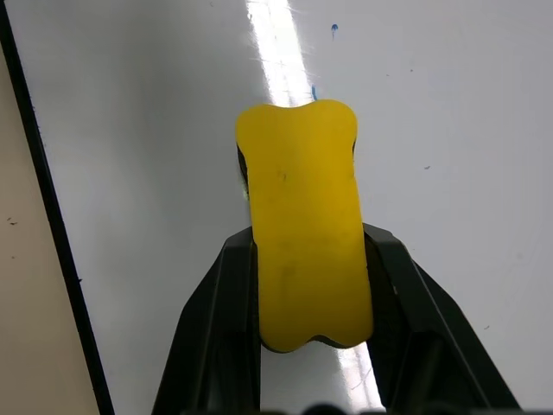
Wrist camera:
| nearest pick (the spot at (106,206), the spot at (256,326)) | the spot at (256,326) |
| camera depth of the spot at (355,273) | 7.9 cm |
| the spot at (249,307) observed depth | 6.6 cm |
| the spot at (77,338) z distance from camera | 11.8 cm |
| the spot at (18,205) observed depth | 11.4 cm |
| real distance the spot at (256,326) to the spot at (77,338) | 8.3 cm |
